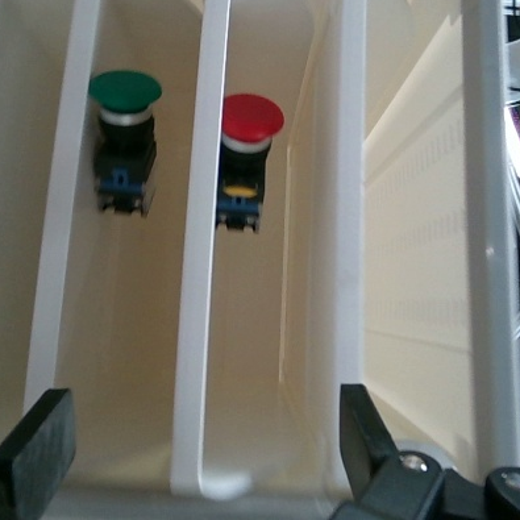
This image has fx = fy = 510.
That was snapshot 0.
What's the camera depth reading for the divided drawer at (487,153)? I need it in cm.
22.9
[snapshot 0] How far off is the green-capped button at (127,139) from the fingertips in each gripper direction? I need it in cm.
5.1 to the left; 9.0 up; 12.0 forward
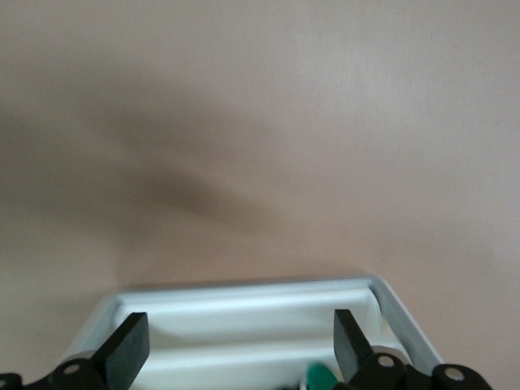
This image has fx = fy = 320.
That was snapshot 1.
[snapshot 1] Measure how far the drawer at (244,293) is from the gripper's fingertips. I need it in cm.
15.5
